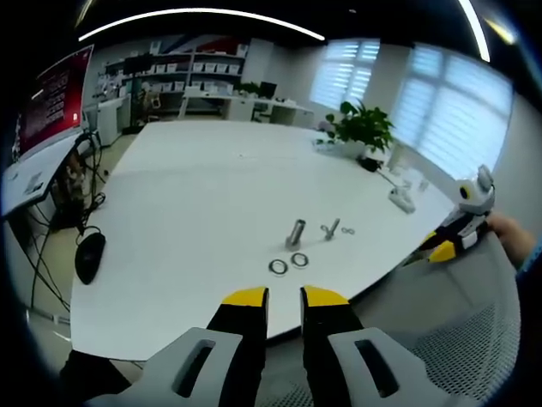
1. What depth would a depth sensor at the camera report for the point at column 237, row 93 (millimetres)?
It's about 3101 millimetres away.
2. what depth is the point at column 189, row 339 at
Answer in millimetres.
52 millimetres.
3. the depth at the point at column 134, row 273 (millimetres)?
233 millimetres, roughly.
